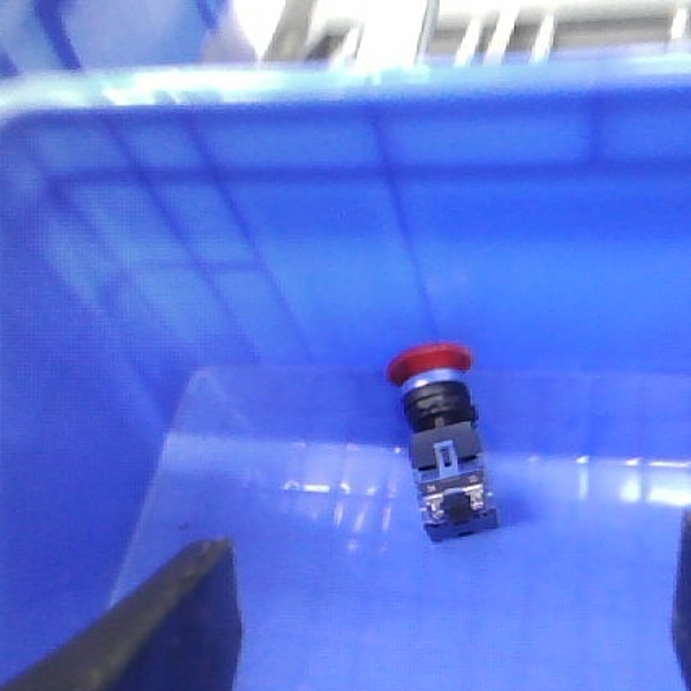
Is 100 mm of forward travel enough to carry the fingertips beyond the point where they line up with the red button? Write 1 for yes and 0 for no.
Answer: 0
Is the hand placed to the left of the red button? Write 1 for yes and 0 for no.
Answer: 0
